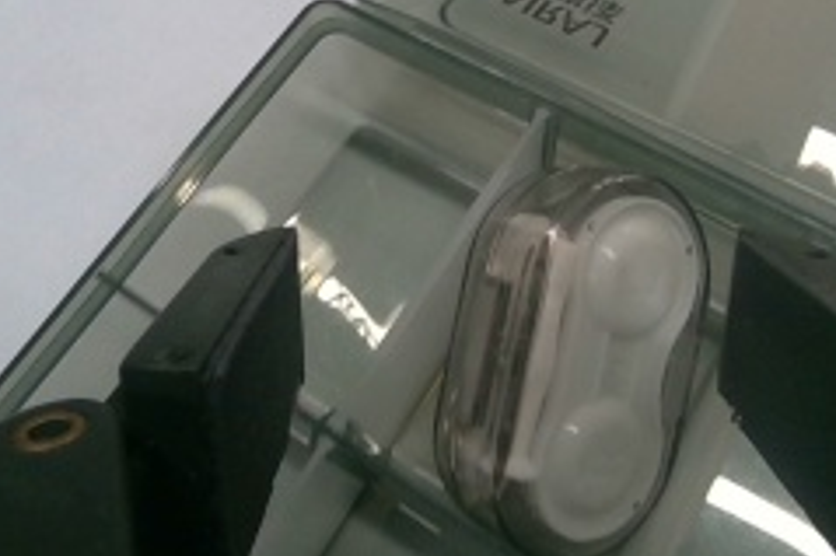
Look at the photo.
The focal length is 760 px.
Let me know the length of the small white case at <578, 354>. Use mm. Number only.

60

At what distance from the camera does the small white case at <578, 354> appear (mm)? Number only.

118

